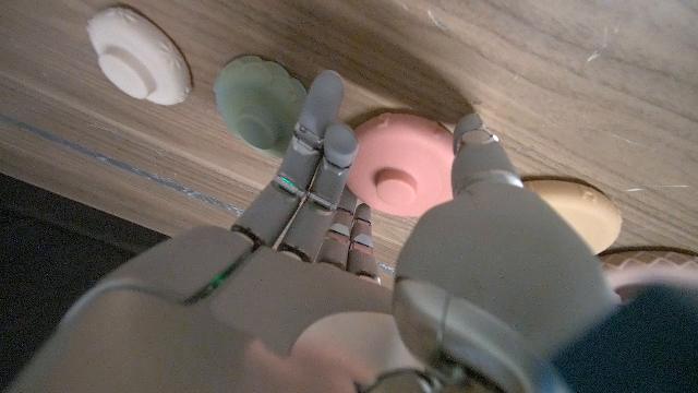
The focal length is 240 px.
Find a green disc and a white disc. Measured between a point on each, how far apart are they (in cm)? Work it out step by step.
Green disc: pixel (257, 100), depth ≈ 13.4 cm
White disc: pixel (139, 55), depth ≈ 13.4 cm
Difference in the image plane ≈ 6.9 cm
Depth difference = 13.4 - 13.4 = 0.0 cm
Straight-line distance = sqrt(difference in the image plane^2 + depth difference^2) = sqrt(6.9^2 + 0.0^2) = 6.9 cm
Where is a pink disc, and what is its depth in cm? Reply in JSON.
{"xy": [395, 175], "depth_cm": 14.8}
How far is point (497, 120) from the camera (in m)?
0.130
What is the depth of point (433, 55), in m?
0.113
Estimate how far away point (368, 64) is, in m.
0.124
